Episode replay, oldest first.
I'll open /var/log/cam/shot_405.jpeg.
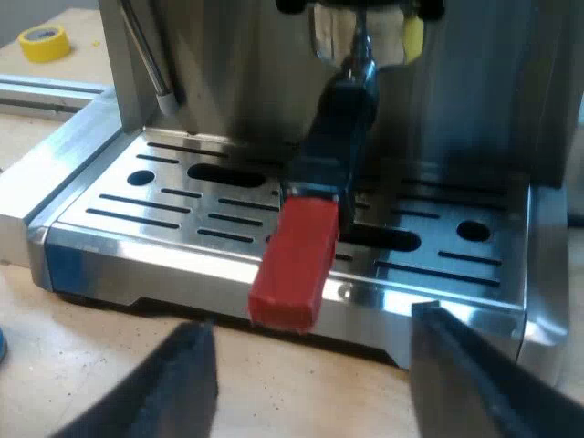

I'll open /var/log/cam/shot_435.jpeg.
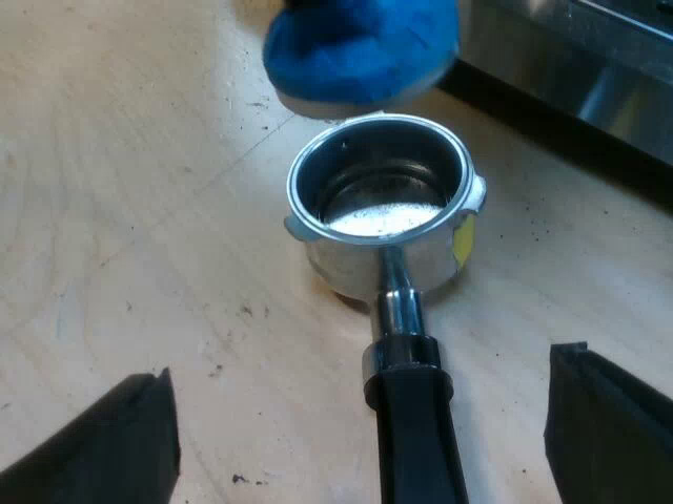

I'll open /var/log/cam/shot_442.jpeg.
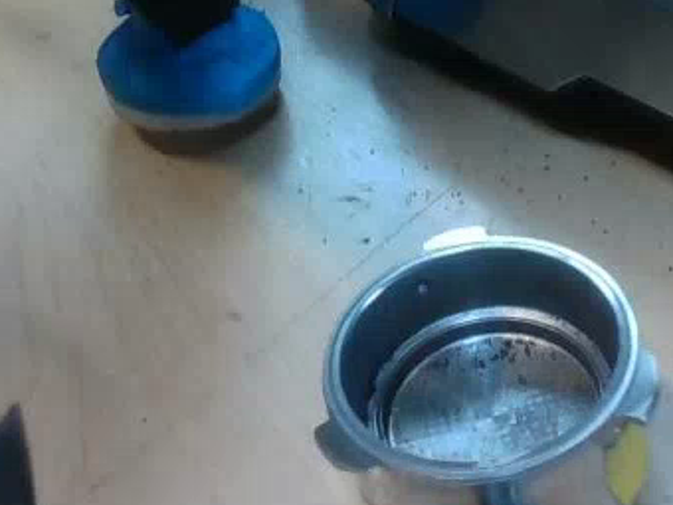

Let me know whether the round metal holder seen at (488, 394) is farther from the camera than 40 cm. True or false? false
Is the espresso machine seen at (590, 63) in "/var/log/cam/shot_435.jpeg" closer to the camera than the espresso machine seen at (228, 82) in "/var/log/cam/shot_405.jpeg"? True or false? true
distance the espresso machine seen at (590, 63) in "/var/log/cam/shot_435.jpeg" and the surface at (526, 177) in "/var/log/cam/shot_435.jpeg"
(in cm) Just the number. 4.9
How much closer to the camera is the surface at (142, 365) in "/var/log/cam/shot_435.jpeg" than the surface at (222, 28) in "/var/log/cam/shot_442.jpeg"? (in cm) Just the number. 11.1
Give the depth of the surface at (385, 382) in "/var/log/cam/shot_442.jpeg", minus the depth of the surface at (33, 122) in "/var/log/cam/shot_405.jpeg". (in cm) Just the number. -31.4
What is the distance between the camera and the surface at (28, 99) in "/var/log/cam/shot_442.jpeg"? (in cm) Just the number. 36.1
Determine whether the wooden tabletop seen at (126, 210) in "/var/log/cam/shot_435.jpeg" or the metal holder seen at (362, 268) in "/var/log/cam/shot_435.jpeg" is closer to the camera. metal holder
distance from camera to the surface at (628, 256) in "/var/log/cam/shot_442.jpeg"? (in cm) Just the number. 29.1
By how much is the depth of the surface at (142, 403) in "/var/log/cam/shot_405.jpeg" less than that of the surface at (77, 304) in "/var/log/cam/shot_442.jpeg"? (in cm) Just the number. 21.8
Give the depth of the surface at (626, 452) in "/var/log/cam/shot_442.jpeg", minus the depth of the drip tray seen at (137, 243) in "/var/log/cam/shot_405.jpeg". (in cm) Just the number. -12.2
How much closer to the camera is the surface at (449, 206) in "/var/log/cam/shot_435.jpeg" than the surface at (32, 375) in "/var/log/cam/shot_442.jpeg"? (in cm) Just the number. 9.7
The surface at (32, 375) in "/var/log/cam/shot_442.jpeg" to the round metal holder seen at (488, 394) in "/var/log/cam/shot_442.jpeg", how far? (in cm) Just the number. 11.1
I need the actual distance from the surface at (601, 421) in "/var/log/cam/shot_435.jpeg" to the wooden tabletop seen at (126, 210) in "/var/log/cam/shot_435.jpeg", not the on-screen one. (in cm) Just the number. 20.9
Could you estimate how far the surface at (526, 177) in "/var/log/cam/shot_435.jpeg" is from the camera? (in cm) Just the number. 25.6
